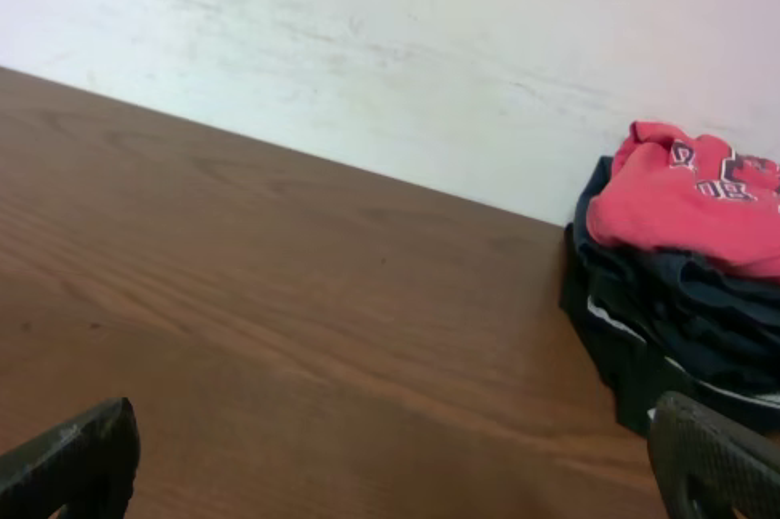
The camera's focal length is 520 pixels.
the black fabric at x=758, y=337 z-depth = 33 cm
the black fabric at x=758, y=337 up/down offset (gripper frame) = down: 12 cm
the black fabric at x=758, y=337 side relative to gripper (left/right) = right
